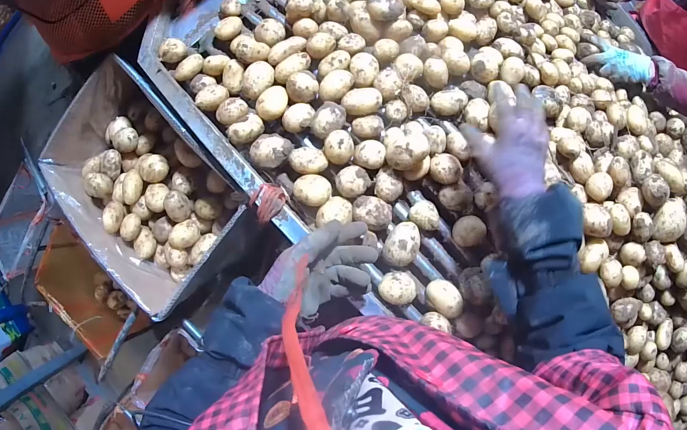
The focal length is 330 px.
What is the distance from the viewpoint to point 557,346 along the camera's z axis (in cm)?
27.0

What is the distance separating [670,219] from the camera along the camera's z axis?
0.322 meters

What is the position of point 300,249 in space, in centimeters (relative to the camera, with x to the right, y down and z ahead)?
(-4.7, 3.6, 35.8)

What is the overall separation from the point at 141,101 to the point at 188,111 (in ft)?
0.744

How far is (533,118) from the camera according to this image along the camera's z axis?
14.00 inches

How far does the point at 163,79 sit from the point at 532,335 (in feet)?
2.072

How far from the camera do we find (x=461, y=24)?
48.4 centimetres

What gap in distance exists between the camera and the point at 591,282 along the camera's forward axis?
0.973 feet

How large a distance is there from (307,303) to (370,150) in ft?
0.718

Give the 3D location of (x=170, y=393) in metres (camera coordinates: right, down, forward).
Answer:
(-0.198, 0.185, 0.290)

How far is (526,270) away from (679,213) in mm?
313

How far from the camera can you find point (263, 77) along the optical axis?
46.6 cm

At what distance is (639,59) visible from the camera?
16.45 inches

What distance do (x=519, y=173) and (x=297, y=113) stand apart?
30.7 centimetres

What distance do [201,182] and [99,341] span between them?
845 mm

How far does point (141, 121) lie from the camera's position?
0.566 m

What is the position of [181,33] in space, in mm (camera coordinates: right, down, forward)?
(-319, -355, 515)

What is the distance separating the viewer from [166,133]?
0.591 meters
